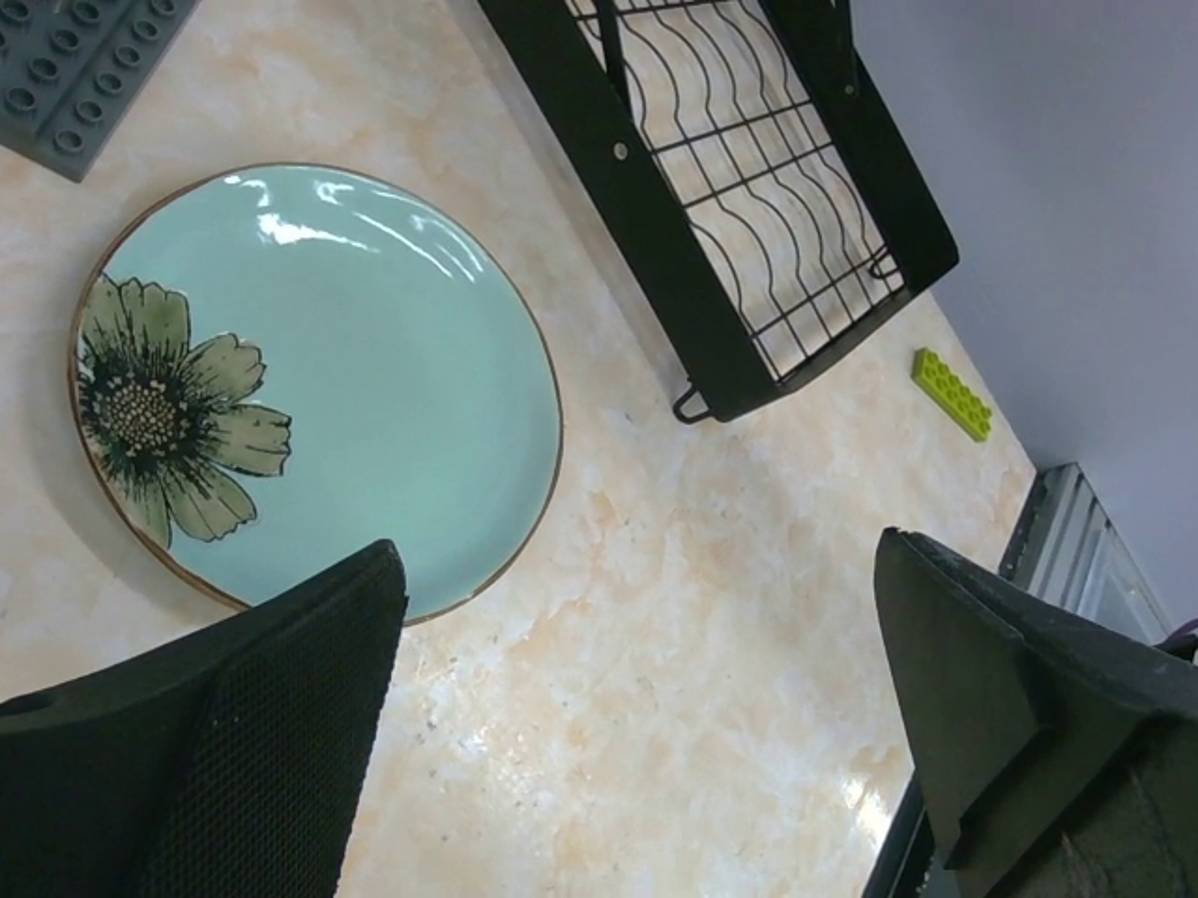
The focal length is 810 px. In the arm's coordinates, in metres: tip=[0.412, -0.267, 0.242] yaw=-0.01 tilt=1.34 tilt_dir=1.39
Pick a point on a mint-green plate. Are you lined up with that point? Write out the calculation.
Mint-green plate: pixel (313, 388)
Where the gripper would land if it went straight down: (310, 680)
Error right in the picture ~ -0.021 m
Error up in the picture ~ 0.116 m
Picture right, in the arm's axes = (cos(yaw), sin(yaw)) = (cos(-0.01), sin(-0.01)) = (1.000, -0.010)
Picture up, in the arm's axes = (-sin(yaw), cos(yaw)) = (0.010, 1.000)
Move = error right * picture right + error up * picture up = -0.021 * (1.000, -0.010) + 0.116 * (0.010, 1.000) = (-0.020, 0.116) m
Goal = tip + move = (0.412, -0.267) + (-0.020, 0.116) = (0.392, -0.151) m
Length of the move = sqrt((-0.020)**2 + 0.116**2) = 0.118 m
Lined up (within 0.02 m)? 0.118 >= 0.02, so no
